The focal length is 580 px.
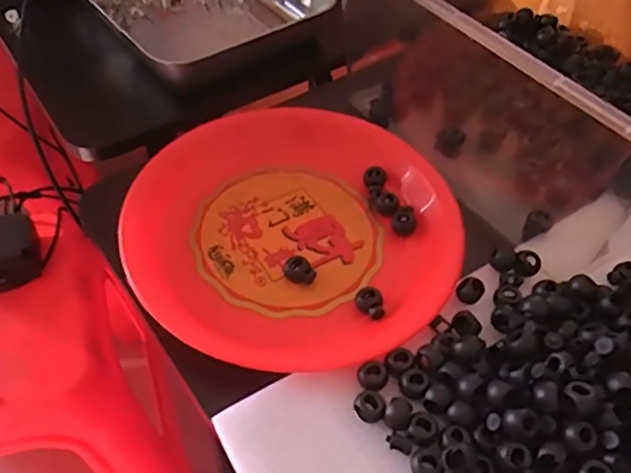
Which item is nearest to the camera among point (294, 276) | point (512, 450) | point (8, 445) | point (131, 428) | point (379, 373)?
point (512, 450)

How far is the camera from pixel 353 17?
0.57 metres

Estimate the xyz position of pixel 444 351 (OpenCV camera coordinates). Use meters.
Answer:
(0.076, 0.068, 0.349)

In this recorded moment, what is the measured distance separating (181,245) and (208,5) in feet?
1.15

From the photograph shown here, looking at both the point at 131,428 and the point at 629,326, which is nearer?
the point at 629,326

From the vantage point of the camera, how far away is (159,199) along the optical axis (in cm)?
41.9

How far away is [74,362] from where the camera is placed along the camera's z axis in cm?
63.8

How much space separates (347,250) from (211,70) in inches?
8.64

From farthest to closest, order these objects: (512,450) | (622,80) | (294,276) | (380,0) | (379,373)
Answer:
1. (380,0)
2. (622,80)
3. (294,276)
4. (379,373)
5. (512,450)

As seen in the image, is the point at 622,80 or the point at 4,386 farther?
the point at 4,386

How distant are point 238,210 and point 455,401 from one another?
0.676ft

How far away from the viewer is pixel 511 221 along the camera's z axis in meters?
0.45

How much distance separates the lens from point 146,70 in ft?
1.80

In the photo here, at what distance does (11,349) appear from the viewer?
65.1 centimetres

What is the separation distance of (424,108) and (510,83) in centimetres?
7.8

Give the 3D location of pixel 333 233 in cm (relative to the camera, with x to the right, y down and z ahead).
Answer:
(1.3, -0.2, 42.5)

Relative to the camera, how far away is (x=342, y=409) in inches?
13.16

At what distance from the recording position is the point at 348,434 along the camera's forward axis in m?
0.33

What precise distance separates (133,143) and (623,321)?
0.39 m

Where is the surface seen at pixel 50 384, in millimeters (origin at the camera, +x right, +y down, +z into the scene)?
(-287, 160, 621)

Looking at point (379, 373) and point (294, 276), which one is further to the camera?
point (294, 276)

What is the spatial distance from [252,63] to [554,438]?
15.58 inches

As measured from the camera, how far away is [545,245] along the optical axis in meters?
0.42
